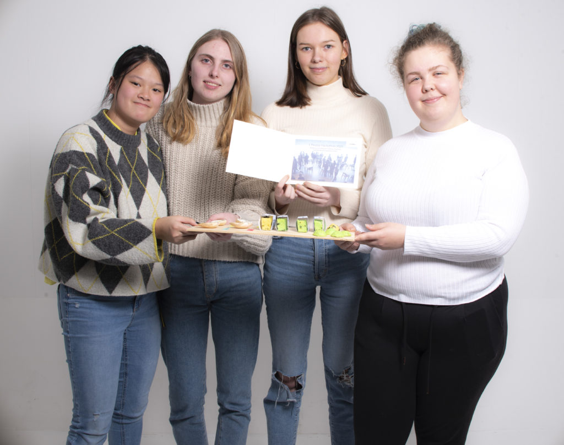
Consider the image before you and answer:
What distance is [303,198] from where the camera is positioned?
177 cm

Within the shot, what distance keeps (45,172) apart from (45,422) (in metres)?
1.55

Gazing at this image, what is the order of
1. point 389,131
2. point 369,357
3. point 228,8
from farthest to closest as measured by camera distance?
point 228,8, point 389,131, point 369,357

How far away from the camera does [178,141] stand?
1.86 m

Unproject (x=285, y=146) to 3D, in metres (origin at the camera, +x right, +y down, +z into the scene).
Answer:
(0.01, -0.28, 1.75)

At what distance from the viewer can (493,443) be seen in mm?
2863

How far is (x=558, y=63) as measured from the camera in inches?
104

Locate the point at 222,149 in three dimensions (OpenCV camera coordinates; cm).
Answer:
(-23, -28, 186)

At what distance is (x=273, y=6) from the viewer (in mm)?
2555

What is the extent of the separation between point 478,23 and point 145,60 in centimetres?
188

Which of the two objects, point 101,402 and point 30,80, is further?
point 30,80

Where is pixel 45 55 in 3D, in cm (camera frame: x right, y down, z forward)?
(-130, -91, 262)

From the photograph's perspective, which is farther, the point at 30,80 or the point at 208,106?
the point at 30,80

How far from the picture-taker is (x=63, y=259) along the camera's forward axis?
5.30 feet

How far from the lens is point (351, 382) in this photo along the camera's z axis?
1957mm

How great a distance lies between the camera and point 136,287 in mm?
1687

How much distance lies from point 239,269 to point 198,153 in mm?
478

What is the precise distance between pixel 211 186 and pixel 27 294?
1673 millimetres

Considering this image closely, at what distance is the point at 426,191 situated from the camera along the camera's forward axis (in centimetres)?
150

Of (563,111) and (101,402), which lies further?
(563,111)

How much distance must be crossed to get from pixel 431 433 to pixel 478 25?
2138 millimetres

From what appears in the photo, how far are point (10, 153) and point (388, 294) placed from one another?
2285 mm

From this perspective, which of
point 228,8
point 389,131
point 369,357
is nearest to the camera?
point 369,357
